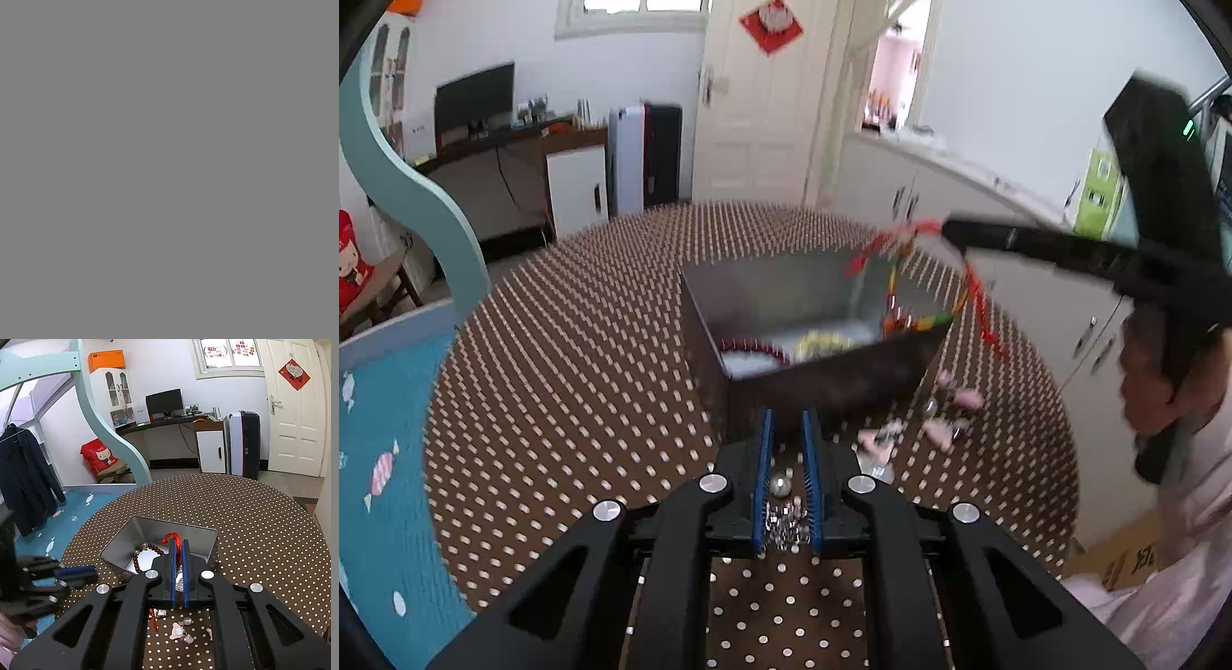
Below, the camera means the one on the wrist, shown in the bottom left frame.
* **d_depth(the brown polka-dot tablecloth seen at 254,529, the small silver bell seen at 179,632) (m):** 0.110
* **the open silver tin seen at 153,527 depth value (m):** 0.255
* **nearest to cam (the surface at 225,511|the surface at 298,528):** surface at 298,528
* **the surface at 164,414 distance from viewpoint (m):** 1.948
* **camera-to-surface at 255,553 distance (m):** 0.219
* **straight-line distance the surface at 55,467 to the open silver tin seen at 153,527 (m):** 1.660
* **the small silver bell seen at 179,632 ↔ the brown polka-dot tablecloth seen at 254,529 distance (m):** 0.218
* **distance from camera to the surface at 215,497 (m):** 0.370
